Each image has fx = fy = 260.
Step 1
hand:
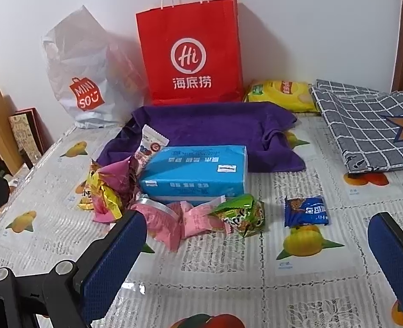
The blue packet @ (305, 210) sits 33.6 cm from the camera.
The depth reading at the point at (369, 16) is 49.0 cm.
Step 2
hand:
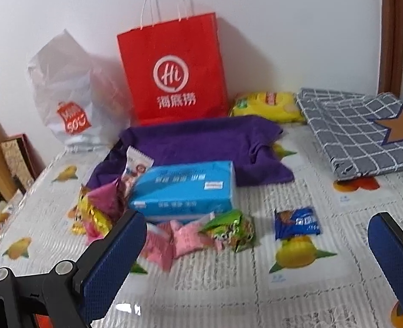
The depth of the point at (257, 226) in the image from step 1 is 34.7 cm.
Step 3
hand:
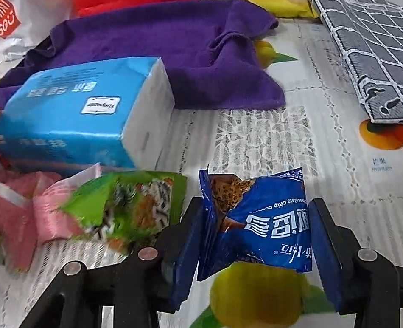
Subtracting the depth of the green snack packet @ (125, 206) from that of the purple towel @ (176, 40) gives 18.8 cm.
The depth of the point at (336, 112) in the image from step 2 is 55.3 cm.
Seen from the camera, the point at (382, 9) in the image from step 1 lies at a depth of 46.5 cm.
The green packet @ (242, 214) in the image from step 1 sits 31.8 cm from the camera.
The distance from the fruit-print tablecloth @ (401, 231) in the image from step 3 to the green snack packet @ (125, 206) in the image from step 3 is 16.5 cm.
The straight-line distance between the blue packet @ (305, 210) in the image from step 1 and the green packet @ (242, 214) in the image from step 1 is 9.4 cm.
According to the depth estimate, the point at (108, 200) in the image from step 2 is 35.7 cm from the camera.
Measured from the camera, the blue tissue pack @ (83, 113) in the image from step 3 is 15.9 cm away.
